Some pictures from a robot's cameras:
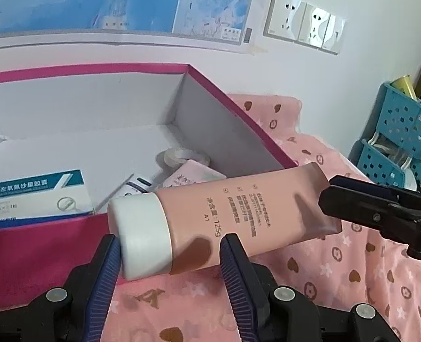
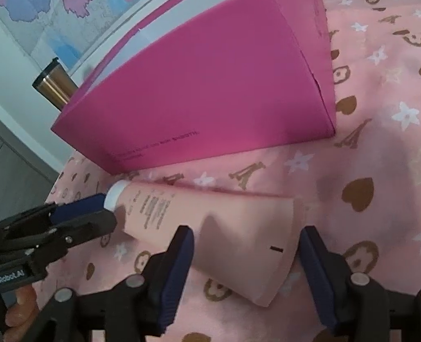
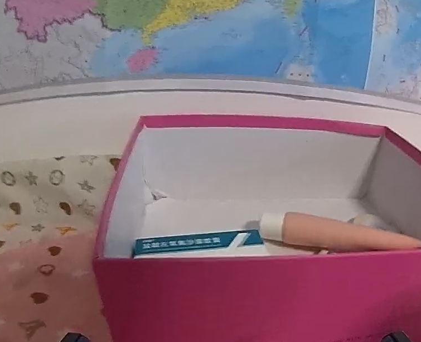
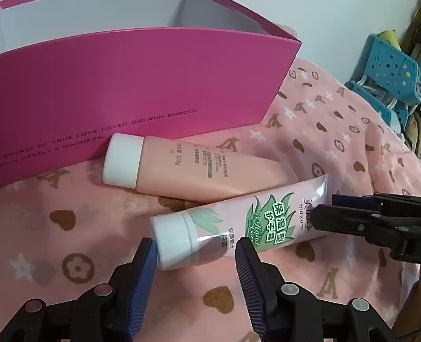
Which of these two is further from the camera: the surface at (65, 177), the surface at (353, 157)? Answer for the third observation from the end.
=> the surface at (65, 177)
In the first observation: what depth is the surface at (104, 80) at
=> around 336 millimeters
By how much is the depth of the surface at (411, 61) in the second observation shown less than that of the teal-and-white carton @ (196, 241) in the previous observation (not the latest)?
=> 171 millimeters
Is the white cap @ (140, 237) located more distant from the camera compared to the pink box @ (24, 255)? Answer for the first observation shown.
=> no
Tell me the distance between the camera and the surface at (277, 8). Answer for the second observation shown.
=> around 90 millimeters
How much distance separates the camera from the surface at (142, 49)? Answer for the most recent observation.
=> around 131 millimeters
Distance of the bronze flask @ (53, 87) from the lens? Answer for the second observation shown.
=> around 457 millimeters
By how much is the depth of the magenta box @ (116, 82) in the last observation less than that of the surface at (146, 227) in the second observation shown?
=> 27 millimeters
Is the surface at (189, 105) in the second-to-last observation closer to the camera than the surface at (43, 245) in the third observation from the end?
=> no
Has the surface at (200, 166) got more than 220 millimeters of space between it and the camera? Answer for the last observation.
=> no
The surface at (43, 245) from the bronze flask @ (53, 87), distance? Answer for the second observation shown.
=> around 465 millimeters
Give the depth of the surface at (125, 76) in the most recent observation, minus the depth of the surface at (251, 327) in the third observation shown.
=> -38 millimeters
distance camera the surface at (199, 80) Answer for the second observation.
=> around 141 millimeters
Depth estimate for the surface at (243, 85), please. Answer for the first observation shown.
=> around 512 millimeters
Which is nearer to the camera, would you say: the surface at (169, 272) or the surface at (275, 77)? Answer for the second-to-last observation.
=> the surface at (169, 272)
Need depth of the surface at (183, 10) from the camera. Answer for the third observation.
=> around 367 millimeters
